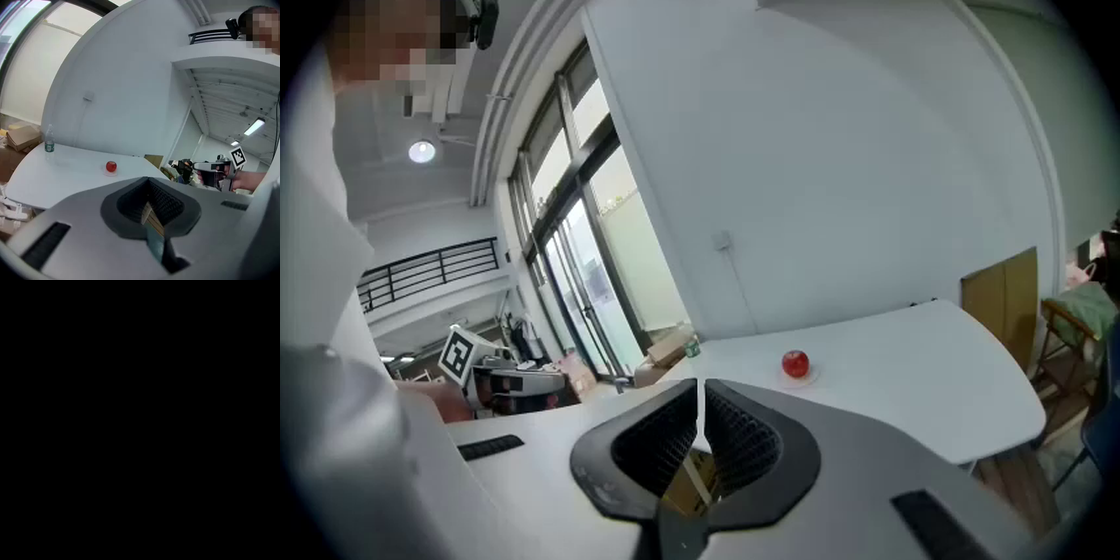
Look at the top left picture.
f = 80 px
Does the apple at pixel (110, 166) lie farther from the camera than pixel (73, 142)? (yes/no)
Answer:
no
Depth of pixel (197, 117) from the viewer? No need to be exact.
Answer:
2.71 m or so.
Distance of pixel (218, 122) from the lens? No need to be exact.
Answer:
Depth: 2.47 m.
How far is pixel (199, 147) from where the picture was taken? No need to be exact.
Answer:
That's 4.28 m.
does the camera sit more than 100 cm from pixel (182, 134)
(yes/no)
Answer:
yes
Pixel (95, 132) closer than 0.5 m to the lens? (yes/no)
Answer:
no
